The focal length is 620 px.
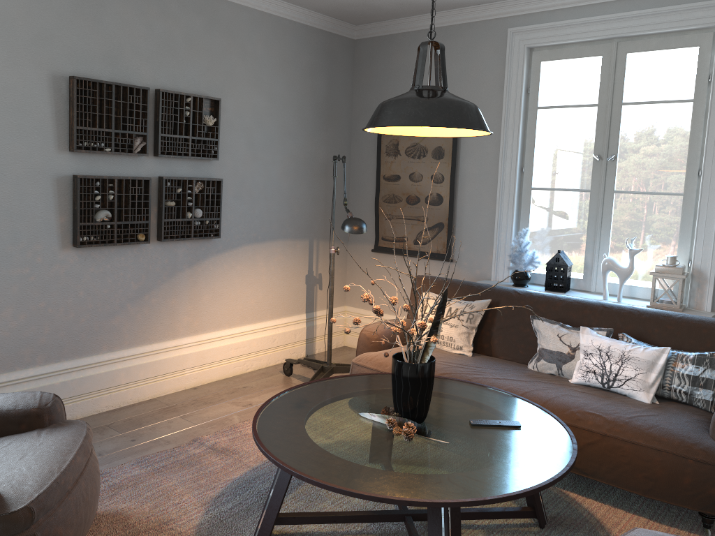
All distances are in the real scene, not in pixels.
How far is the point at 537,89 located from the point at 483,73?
1.42 ft

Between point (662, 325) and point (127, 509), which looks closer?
point (127, 509)

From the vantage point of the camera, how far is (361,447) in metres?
2.30

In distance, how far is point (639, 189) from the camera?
12.9 feet

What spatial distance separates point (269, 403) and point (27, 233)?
1757mm

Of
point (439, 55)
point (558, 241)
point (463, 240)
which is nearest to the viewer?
point (439, 55)

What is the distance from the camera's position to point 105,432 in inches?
138

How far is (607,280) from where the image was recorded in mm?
3924

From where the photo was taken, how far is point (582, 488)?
9.96 feet

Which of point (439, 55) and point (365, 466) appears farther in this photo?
point (439, 55)

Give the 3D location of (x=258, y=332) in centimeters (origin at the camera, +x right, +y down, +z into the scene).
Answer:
(-76, 53, 475)

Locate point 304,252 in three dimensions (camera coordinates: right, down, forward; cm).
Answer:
(-44, -10, 507)

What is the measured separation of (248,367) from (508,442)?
2.70 meters

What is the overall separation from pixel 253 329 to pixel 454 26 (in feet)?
8.98

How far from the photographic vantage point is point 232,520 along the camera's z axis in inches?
104

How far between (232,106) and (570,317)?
2.66 meters

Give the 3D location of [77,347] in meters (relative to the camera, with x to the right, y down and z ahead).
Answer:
(-1.66, 0.50, 3.68)

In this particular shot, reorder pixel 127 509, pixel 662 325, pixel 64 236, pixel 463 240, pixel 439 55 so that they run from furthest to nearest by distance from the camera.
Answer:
1. pixel 463 240
2. pixel 64 236
3. pixel 662 325
4. pixel 127 509
5. pixel 439 55

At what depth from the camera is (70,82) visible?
3432mm

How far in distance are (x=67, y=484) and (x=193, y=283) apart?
2228 millimetres

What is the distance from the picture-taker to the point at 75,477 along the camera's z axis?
2.19 meters

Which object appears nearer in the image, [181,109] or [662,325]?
[662,325]

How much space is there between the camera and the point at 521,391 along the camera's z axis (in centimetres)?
317
